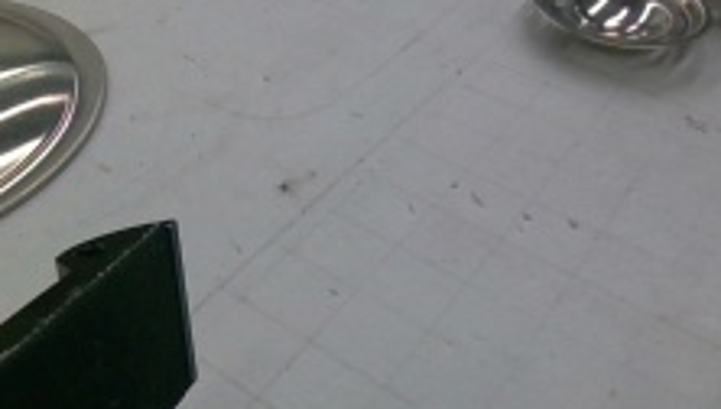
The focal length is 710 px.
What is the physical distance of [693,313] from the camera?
0.18 meters

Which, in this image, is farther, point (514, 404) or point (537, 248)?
point (537, 248)

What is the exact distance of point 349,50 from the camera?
0.28 metres

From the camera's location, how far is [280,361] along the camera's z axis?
0.570 ft

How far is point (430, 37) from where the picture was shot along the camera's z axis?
28.7 centimetres

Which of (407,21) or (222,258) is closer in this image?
(222,258)

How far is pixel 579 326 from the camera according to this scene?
0.18 metres

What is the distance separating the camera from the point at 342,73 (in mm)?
266

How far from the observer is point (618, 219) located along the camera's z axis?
21.0 cm

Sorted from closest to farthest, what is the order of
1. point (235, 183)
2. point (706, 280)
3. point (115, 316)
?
point (115, 316), point (706, 280), point (235, 183)

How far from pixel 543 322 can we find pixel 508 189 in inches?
2.06

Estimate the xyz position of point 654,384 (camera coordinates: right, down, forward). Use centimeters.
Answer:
(7.3, 4.5, 16.6)

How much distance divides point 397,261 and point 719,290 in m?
0.09

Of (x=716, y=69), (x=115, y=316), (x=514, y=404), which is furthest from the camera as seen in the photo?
(x=716, y=69)

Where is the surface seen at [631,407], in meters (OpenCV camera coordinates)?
(0.065, 0.049, 0.162)

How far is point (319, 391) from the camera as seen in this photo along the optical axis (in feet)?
0.55

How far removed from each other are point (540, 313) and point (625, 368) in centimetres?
2.6

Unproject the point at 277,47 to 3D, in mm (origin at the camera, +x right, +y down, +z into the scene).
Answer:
(-31, -61, 278)

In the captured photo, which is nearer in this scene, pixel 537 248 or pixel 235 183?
pixel 537 248

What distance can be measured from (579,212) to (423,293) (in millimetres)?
59

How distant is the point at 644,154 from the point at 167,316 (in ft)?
0.61

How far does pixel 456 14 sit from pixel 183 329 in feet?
0.77

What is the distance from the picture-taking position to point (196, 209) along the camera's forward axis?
0.21 meters
